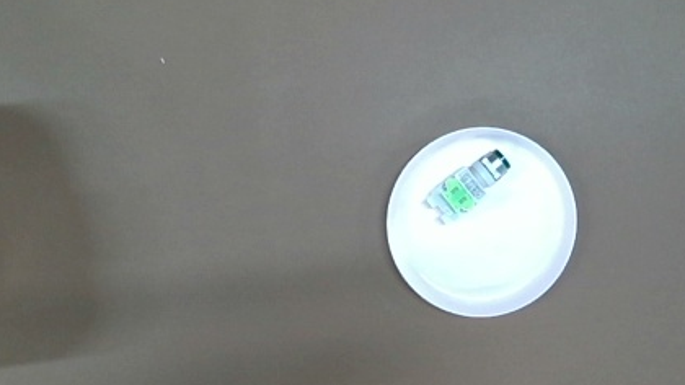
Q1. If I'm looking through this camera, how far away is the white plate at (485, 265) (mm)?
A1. It's 631 mm away.

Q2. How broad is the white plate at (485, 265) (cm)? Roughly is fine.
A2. Close to 18 cm.

